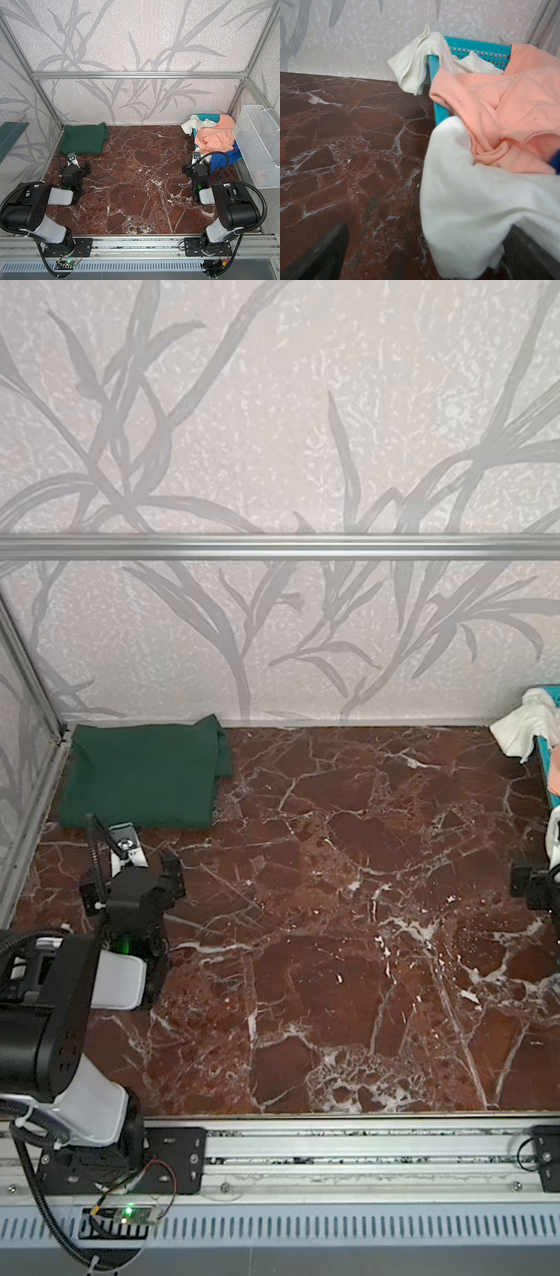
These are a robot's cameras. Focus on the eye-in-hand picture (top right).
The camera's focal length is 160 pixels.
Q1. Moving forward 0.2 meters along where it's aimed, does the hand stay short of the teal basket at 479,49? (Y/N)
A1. Y

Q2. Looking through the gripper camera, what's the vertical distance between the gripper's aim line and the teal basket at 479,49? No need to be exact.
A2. Nudge it 0.10 meters up.

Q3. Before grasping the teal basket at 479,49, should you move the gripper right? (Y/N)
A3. Y

